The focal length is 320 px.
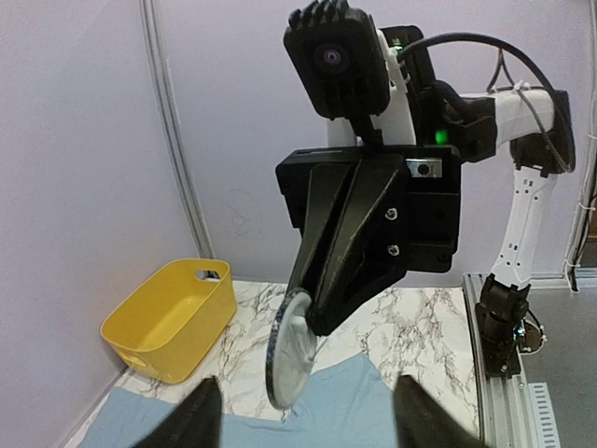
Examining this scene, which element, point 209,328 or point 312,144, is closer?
point 209,328

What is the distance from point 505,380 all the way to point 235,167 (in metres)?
0.757

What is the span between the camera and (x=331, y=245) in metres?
0.120

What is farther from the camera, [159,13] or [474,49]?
[159,13]

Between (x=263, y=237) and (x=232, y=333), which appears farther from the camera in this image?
(x=263, y=237)

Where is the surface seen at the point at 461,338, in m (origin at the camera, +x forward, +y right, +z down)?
(0.540, 0.308, 0.212)

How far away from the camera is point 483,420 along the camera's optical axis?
0.375m

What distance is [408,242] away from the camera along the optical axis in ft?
0.493

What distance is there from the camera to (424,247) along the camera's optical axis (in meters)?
0.156

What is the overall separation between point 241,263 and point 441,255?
80.9cm

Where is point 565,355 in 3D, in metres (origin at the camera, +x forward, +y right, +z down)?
(0.424, 0.500, 0.238)

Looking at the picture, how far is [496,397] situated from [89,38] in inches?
41.85

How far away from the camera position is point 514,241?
0.416 metres

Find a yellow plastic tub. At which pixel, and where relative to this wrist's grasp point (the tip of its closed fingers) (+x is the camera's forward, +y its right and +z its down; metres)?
(168, 317), offset (0.633, -0.345, 0.168)

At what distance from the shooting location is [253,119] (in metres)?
0.704

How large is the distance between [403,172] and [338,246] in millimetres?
48

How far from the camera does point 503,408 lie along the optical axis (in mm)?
383

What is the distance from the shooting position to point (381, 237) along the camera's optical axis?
0.463ft
